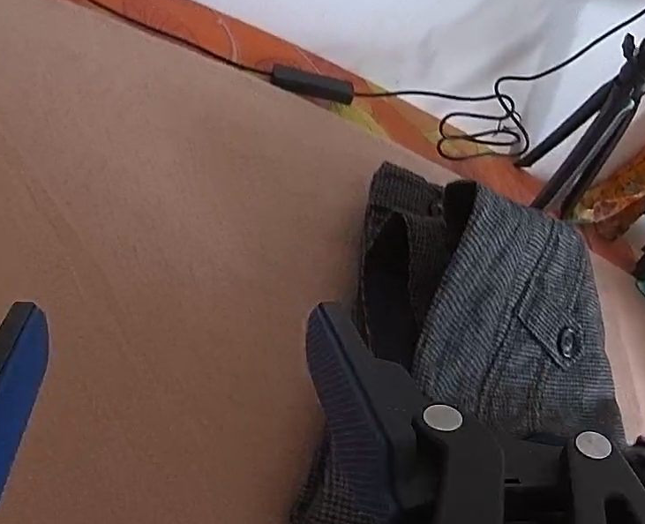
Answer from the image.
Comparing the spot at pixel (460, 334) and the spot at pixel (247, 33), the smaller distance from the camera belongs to the spot at pixel (460, 334).
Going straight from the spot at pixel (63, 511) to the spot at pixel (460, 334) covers 20.1 cm.
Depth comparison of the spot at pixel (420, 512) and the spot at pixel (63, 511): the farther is the spot at pixel (63, 511).
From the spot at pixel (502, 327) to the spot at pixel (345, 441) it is 21.8 cm.
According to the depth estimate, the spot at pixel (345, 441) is 9.7 cm from the camera.
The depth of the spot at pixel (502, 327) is 29.2 cm.
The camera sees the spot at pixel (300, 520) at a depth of 20.6 cm.
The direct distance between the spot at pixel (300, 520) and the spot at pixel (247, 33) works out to 39.2 cm.
